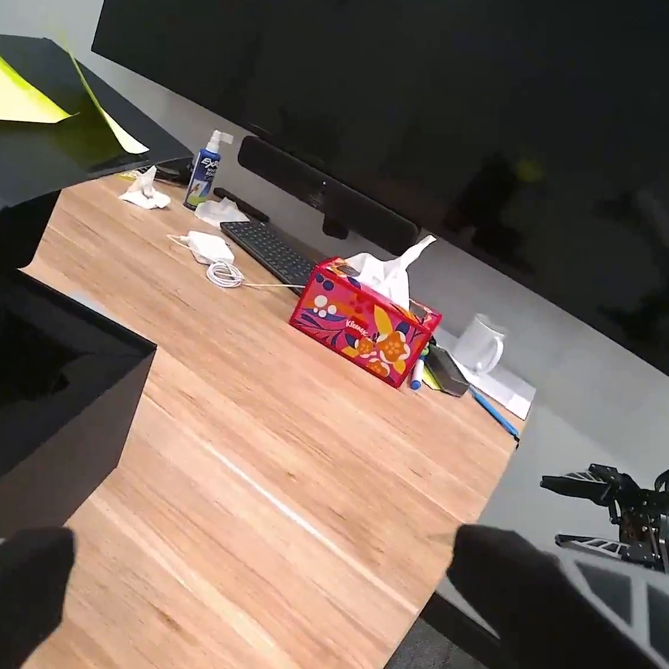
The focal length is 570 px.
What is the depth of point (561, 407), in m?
1.24
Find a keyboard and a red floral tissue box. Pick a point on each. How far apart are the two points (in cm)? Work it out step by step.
Keyboard: at (261, 239), depth ≈ 130.1 cm
Red floral tissue box: at (339, 312), depth ≈ 97.6 cm
Difference in the image plane ≈ 25.1 cm
Depth difference = 130.1 − 97.6 = 32.5 cm
Distance = √(difference in the image plane² + depth difference²) = √(25.1² + 32.5²) = 41.1 cm
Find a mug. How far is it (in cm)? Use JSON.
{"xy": [480, 349], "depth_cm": 115.0}
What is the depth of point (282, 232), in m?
1.43
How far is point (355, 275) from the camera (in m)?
1.01
